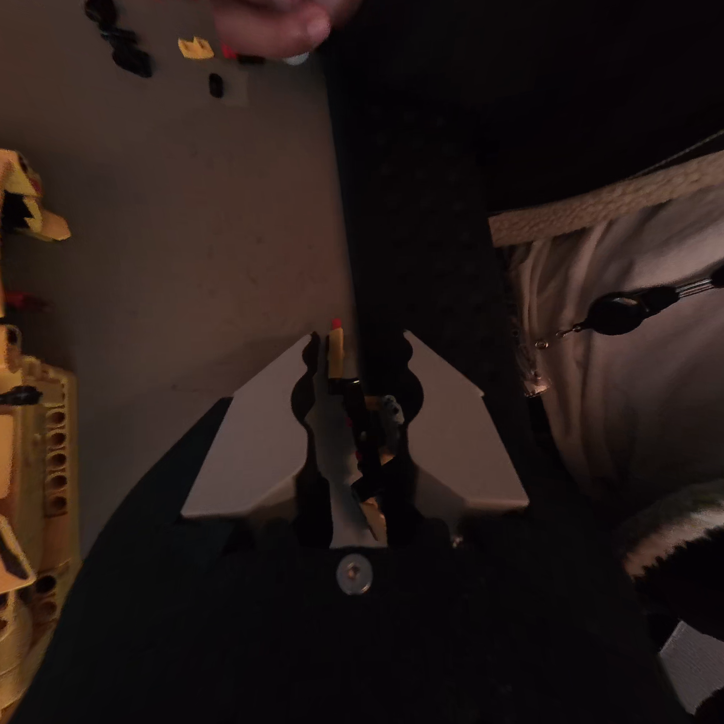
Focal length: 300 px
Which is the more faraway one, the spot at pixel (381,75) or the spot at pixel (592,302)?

The spot at pixel (592,302)

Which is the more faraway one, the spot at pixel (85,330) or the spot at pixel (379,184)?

The spot at pixel (379,184)

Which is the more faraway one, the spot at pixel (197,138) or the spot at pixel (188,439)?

The spot at pixel (197,138)

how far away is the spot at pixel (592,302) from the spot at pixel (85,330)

31.8 centimeters

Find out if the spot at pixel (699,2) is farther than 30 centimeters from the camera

No

